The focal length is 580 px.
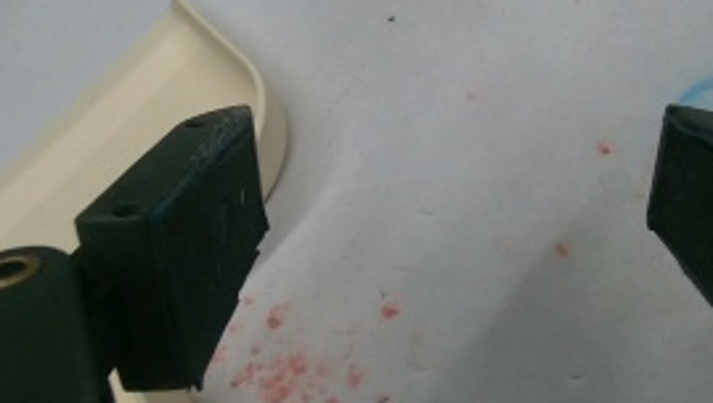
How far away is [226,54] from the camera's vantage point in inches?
7.59

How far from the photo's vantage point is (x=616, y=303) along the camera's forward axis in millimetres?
127

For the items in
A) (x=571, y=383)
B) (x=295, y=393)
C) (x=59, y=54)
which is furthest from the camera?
(x=59, y=54)

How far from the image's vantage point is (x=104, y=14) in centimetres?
25.3

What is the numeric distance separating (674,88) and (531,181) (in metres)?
0.045

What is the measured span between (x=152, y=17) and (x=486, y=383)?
194 mm

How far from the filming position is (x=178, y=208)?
0.274 feet

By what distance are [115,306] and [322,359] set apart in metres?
0.078

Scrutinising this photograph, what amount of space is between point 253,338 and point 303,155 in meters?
0.056

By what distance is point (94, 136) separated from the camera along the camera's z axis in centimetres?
21.8

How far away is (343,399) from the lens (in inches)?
5.66

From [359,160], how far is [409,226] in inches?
1.10

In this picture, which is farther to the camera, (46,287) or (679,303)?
(679,303)

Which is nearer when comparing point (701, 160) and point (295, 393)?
point (701, 160)

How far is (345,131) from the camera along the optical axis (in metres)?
0.177

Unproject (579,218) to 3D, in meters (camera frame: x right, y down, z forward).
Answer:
(0.055, 0.004, 0.138)

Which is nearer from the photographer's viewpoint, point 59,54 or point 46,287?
point 46,287

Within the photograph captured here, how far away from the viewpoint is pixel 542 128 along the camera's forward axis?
0.496 ft

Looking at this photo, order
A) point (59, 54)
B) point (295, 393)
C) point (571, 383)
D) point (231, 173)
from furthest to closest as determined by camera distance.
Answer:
point (59, 54) → point (295, 393) → point (571, 383) → point (231, 173)

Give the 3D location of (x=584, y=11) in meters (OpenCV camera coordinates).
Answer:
(0.067, -0.056, 0.161)

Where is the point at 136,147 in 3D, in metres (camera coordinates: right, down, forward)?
(-0.075, -0.019, 0.207)

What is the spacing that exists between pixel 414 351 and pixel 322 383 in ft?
0.082

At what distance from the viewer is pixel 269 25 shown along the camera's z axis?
21.1cm
